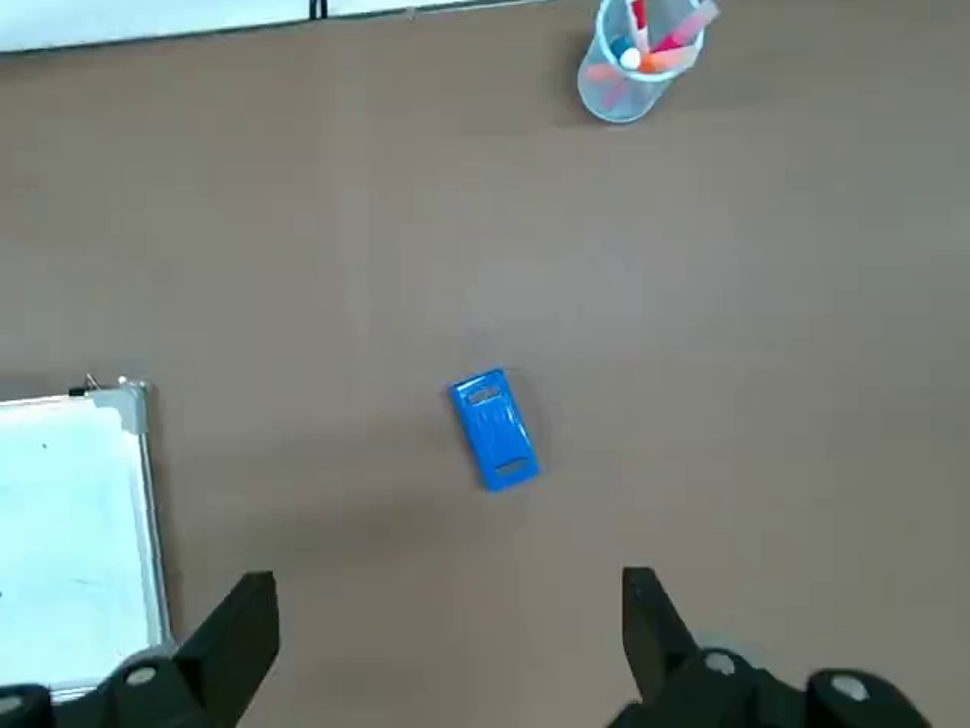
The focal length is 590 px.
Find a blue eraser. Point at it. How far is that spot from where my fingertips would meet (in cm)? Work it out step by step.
Where the fingertips would meet: at (454, 572), depth ≈ 15.6 cm
Blue eraser: at (482, 401), depth ≈ 54.0 cm
Forward = object depth - fingertip depth = 54.0 - 15.6 = 38.4 cm
Right of the fingertips ≈ 0.5 cm
Down from the fingertips ≈ -2.3 cm
Total distance = sqrt(forward^2 + right^2 + down^2) = sqrt(38.4^2 + 0.5^2 + (-2.3)^2) = 38.5 cm
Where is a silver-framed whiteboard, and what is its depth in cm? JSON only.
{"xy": [82, 584], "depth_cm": 55.7}
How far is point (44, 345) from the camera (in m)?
0.566
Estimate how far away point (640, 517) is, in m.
0.579
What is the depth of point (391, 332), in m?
0.571
